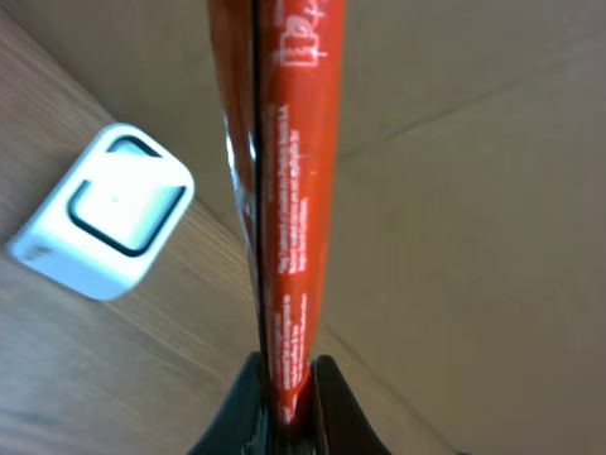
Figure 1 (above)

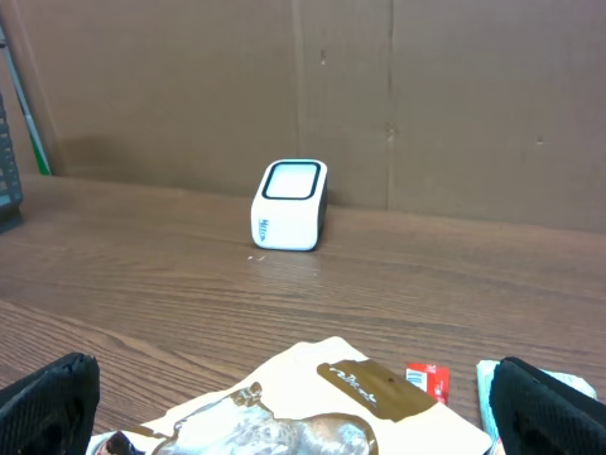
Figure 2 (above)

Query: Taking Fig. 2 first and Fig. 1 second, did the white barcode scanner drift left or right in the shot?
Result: left
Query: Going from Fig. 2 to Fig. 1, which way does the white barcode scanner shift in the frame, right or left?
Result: left
